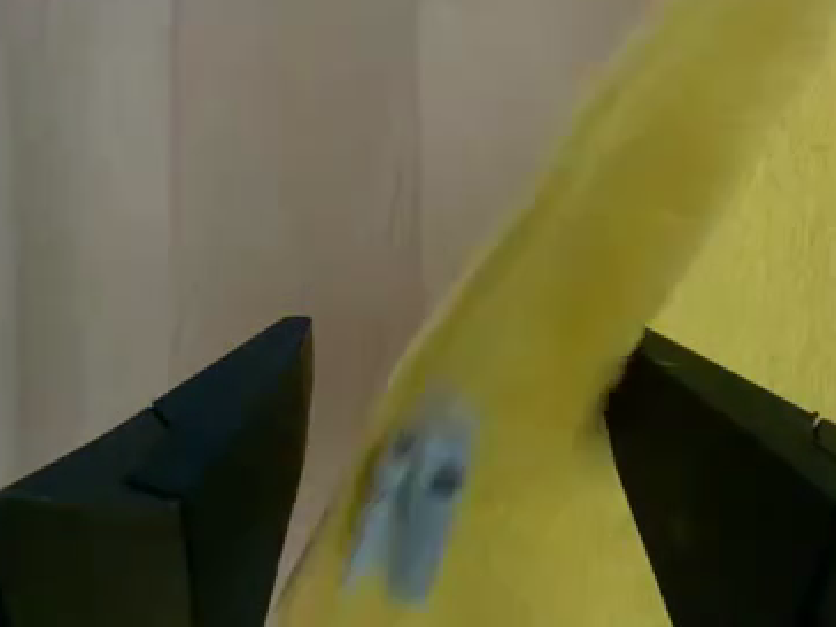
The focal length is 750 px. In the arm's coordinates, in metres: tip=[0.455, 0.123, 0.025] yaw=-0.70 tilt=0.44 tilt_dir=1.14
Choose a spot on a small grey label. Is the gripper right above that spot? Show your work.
Small grey label: at (423, 481)
Where the gripper would land: (469, 340)
Error right in the image ≈ -0.007 m
Error up in the image ≈ -0.024 m
Image right, in the arm's axes = (cos(yaw), sin(yaw)) = (cos(-0.70), sin(-0.70)) = (0.765, -0.644)
Image up, in the arm's axes = (-sin(yaw), cos(yaw)) = (0.644, 0.765)
Move = error right × image right + error up × image up = -0.007 × (0.765, -0.644) + (-0.024) × (0.644, 0.765) = (-0.021, -0.014) m
Goal = tip + move = (0.455, 0.123) + (-0.021, -0.014) = (0.434, 0.109) m
Distance to move = √((-0.021)² + (-0.014)²) = 0.025 m
Lined up (within 0.02 m)? 0.025 ≥ 0.02, so no
